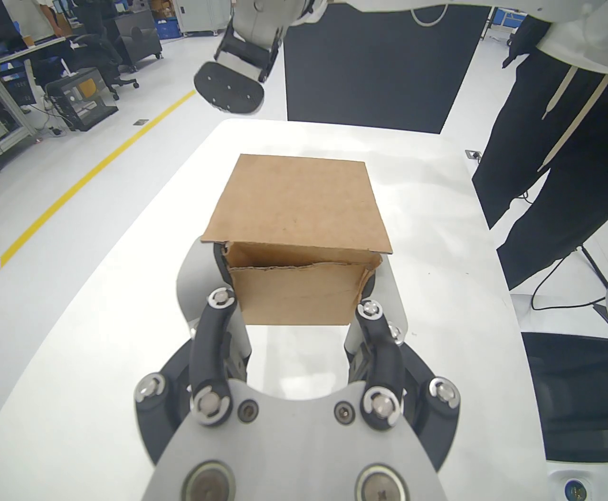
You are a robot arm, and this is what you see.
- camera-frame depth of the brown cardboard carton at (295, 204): 4.5 inches.
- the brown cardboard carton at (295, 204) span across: 3.2 inches.
